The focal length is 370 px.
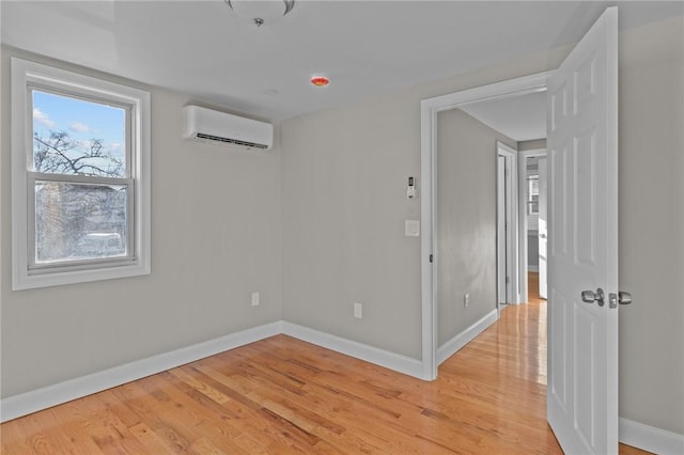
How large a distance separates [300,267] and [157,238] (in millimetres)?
1426

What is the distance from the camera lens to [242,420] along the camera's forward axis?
7.73ft

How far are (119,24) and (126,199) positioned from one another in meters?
1.38

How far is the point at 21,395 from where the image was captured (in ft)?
7.83

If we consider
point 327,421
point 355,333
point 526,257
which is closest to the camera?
point 327,421

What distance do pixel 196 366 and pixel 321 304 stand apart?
1.25 metres

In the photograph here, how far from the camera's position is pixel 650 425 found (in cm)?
204

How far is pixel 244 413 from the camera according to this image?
2.43m

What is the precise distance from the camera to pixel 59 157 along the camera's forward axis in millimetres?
2617

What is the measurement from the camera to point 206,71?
2668 mm

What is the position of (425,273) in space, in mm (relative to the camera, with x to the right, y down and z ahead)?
(659, 365, 2938)

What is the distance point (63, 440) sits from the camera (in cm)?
215

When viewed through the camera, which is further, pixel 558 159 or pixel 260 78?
pixel 260 78

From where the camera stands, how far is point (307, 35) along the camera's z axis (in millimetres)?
2145

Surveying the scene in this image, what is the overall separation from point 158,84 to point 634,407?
385 centimetres

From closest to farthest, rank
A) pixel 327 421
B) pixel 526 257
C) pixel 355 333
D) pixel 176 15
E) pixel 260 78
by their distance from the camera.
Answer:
pixel 176 15 < pixel 327 421 < pixel 260 78 < pixel 355 333 < pixel 526 257

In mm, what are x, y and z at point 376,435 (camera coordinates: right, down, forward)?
(203, 1216, 2188)

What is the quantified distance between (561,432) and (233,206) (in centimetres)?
307

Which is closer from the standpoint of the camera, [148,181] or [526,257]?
[148,181]

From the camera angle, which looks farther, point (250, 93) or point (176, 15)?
point (250, 93)

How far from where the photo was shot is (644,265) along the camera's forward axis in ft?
6.81

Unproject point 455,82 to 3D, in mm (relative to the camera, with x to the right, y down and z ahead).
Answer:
(851, -1083, 2795)

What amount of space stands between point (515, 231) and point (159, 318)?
4.53 m
